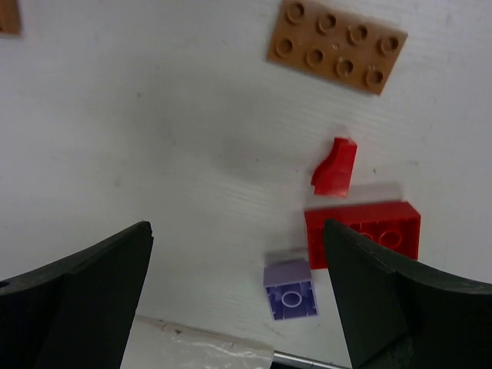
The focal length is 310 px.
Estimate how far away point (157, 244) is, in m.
0.216
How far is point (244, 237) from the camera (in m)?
0.208
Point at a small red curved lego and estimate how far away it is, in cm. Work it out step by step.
Position in the image: (330, 180)
Edges: (327, 195), (339, 137)
Size in the image = √((339 - 327)² + (195 - 137)²) = 59 px
Actual size ≈ 3.3 cm
Distance = focal length · actual size / size in the image = 310 · 3.3 / 59 = 17.3 cm
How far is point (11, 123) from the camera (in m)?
0.187
